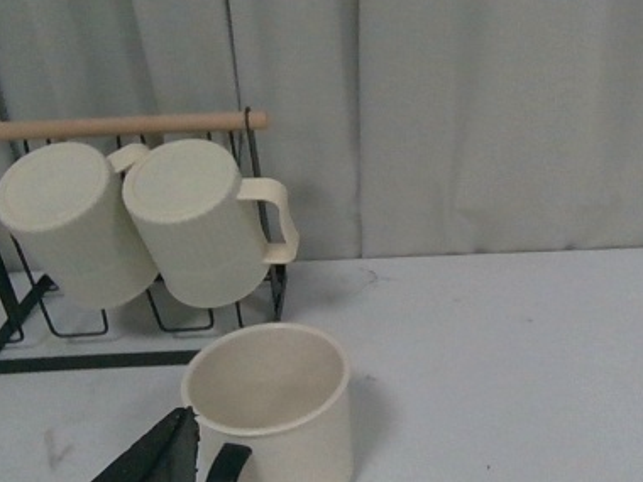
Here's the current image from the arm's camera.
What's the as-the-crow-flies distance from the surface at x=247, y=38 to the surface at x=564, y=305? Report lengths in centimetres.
Approximately 33.4cm.
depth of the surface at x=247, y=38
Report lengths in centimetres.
Approximately 51.3cm.
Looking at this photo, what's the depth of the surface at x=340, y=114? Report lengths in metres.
Approximately 0.553m.
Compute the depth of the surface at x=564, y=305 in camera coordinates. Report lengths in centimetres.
Approximately 55.5cm.
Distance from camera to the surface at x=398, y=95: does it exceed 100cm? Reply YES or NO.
NO.
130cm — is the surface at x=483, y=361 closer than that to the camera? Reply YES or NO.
YES.
